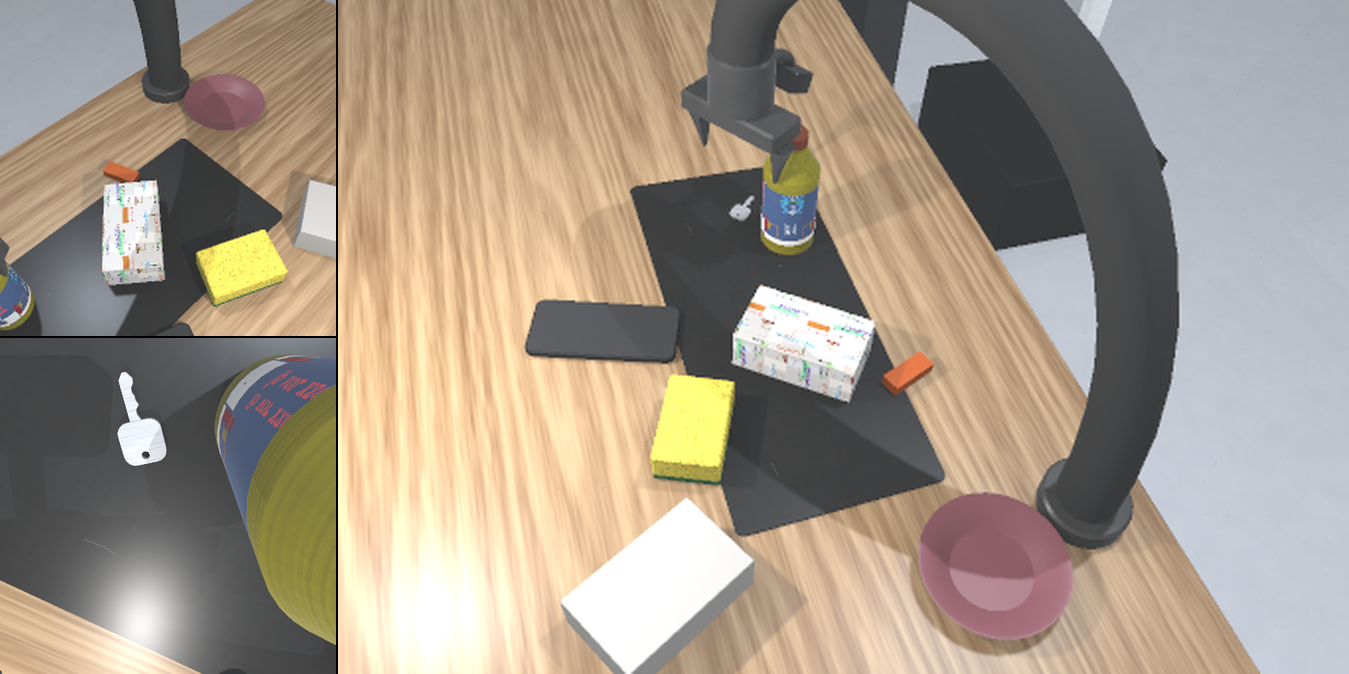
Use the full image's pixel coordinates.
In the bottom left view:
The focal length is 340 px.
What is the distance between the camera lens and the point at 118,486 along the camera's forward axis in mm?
182

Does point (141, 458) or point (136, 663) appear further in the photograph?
point (136, 663)

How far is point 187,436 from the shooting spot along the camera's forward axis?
0.169 m

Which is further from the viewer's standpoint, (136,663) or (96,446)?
(136,663)

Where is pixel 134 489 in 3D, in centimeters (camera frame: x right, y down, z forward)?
(-1.8, -0.9, 18.3)

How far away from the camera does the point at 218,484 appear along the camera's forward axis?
0.589 ft

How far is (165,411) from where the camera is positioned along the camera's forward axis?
0.540 ft

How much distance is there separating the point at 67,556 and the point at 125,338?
0.394 ft

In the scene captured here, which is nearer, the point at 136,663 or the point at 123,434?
the point at 123,434

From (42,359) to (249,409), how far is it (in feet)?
0.336

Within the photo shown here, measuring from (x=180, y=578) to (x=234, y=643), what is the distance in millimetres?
64

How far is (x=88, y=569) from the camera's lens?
205 millimetres

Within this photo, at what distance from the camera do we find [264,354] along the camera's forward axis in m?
0.152

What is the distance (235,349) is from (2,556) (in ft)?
0.548

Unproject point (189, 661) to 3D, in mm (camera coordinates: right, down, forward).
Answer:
(15, 106, 235)

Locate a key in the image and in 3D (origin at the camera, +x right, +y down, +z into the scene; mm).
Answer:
[139, 430], at (-14, -36, 166)

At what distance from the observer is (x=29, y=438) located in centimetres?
17.3

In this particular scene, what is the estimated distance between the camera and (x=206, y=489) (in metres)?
0.181

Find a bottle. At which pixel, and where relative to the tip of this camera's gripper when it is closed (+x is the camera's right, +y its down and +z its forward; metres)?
[327,495], offset (0.020, -0.043, -0.029)
